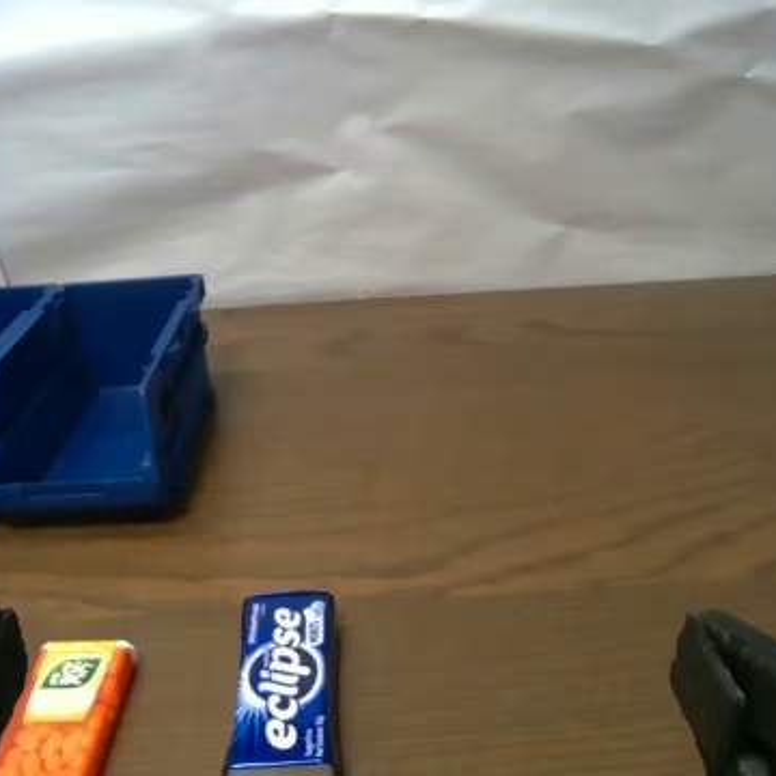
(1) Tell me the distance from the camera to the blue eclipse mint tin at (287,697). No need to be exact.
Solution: 253 mm
